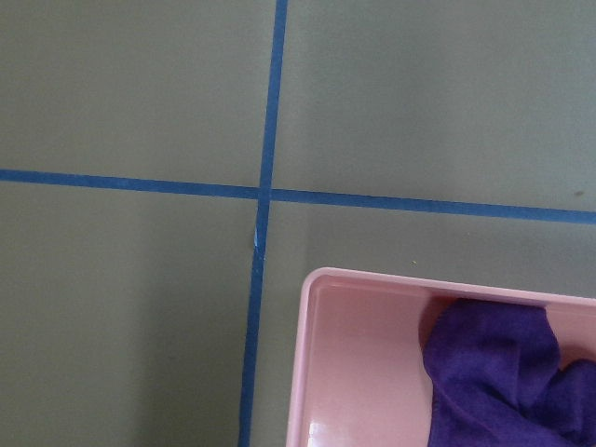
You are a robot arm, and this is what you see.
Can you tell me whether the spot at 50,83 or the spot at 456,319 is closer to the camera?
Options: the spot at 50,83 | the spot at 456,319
the spot at 456,319

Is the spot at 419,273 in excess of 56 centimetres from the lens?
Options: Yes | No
No

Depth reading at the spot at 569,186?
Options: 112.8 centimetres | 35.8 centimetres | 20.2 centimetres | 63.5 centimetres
35.8 centimetres

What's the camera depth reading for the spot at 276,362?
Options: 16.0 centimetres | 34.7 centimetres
34.7 centimetres

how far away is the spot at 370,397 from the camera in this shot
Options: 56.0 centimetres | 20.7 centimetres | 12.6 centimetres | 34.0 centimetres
34.0 centimetres

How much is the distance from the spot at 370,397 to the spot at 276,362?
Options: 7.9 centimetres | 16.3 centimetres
7.9 centimetres

